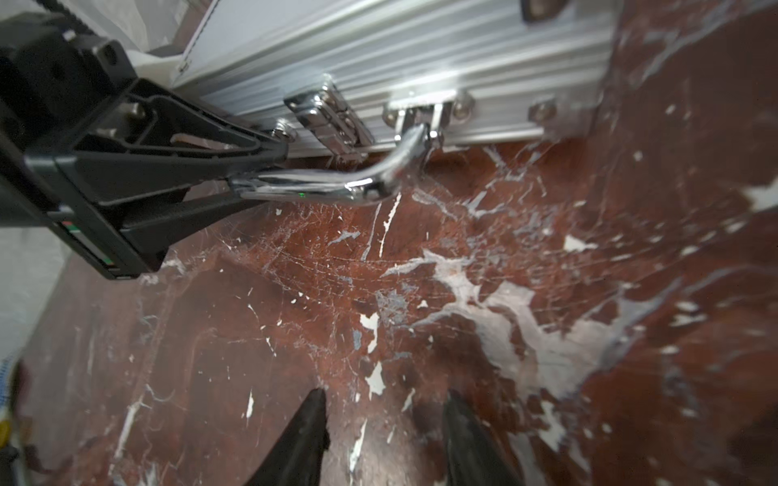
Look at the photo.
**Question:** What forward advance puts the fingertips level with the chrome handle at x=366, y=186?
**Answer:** Around 2.9 cm to go.

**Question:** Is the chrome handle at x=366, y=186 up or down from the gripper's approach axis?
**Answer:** Move the gripper up.

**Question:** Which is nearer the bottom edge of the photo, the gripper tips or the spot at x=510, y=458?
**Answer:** The spot at x=510, y=458 is closer to the bottom edge than the gripper tips.

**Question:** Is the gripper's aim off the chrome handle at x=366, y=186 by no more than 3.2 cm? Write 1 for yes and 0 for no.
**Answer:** 0

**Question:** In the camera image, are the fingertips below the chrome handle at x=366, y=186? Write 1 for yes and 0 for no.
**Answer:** 1.

